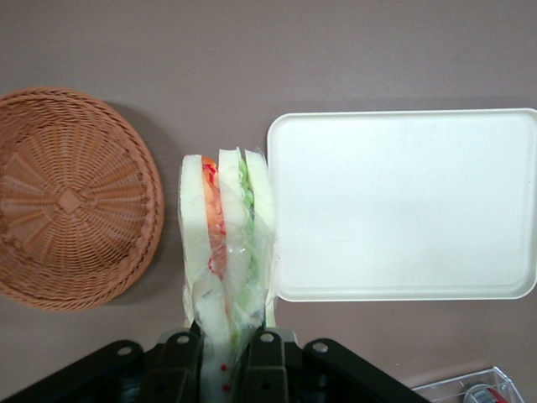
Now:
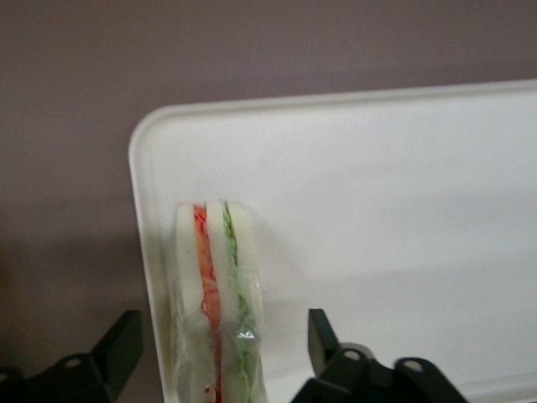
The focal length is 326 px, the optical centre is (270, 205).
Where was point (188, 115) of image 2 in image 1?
[298, 117]
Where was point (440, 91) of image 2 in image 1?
[438, 111]
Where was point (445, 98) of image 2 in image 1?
[441, 116]
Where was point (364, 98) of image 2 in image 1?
[393, 113]
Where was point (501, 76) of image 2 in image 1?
[476, 105]
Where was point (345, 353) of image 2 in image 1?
on the gripper
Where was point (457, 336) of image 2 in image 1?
[438, 254]
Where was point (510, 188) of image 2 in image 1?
[477, 170]
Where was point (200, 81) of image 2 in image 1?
[306, 100]
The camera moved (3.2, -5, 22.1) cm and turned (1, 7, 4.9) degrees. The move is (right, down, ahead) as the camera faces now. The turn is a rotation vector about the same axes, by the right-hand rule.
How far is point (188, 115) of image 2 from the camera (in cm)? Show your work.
In image 1: (298, 117)
Lens distortion: small
With the camera's turn undone = (298, 117) rotated by (-1, -7, -4.9) degrees = (251, 123)
Parallax in x = 251 − 188 = 63 px
Pixels from centre = 251 − 270 = -19 px
Depth = (focal length × move right − pixels from centre × move ahead) ÷ parallax = (326 × 3.2 − (-19) × 22.1) ÷ 63 = (1043.2 − (-419.9)) ÷ 63 = 1463.1 ÷ 63 = 23.2 cm
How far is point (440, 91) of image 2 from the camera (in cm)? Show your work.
In image 1: (438, 111)
Lens distortion: small
With the camera's turn undone = (438, 111) rotated by (-1, -7, -4.9) degrees = (382, 110)
Parallax in x = 382 − 440 = -58 px
Pixels from centre = 382 − 270 = 112 px
Depth = (focal length × move right − pixels from centre × move ahead) ÷ parallax = (326 × 3.2 − 112 × 22.1) ÷ (-58) = (1043.2 − 2475.2) ÷ (-58) = -1432 ÷ (-58) = 24.7 cm
